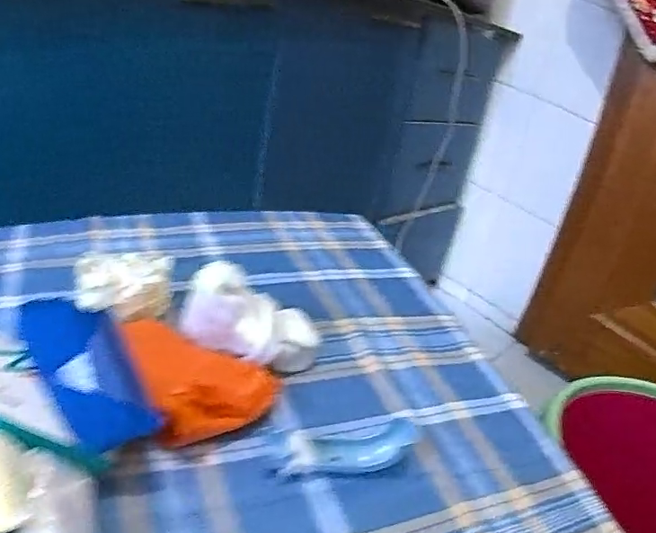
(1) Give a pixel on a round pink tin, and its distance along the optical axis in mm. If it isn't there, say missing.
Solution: missing
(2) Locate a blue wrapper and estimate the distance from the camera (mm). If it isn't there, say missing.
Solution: (x=86, y=377), 204 mm
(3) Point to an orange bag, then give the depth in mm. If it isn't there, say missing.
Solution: (x=204, y=383), 248 mm
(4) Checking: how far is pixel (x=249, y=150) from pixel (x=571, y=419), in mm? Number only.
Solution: 630
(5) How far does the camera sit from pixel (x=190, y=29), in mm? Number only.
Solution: 680
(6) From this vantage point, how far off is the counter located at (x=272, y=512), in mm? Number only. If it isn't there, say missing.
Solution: 230
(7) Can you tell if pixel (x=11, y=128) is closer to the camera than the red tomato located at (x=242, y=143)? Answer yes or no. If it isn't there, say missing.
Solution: missing
